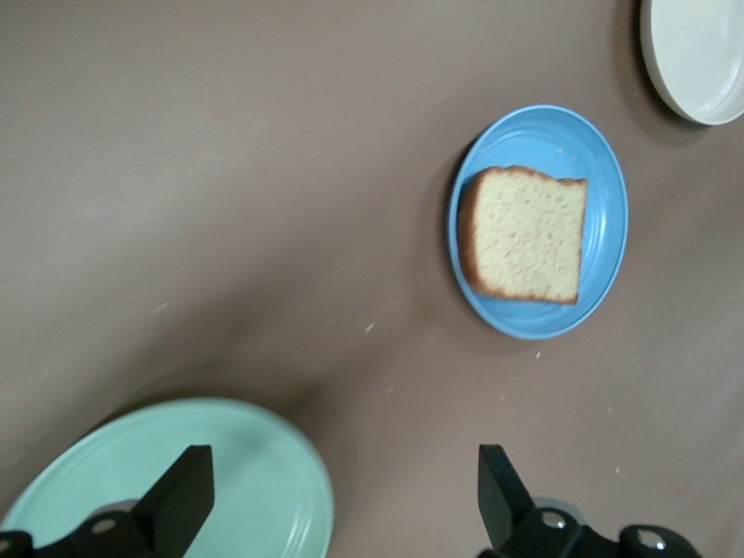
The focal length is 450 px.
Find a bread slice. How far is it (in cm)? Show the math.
Pixel: (520, 221)
Opposite edges: (514, 299), (526, 167)
Span in pixels = √((526 - 514)² + (299 - 167)²) = 133 px
Actual span ≈ 10.8 cm
Distance from the camera = focal length · actual span / span in pixels = 450 · 10.8 / 133 = 36.5 cm
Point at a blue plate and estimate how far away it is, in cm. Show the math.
Pixel: (546, 138)
Opposite edges: (538, 106), (538, 338)
Span in pixels = 338 - 106 = 232 px
Actual span ≈ 19.9 cm
Distance from the camera = focal length · actual span / span in pixels = 450 · 19.9 / 232 = 38.6 cm
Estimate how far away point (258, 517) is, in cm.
32.8
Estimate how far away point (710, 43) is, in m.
0.473
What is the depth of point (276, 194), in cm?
31.7
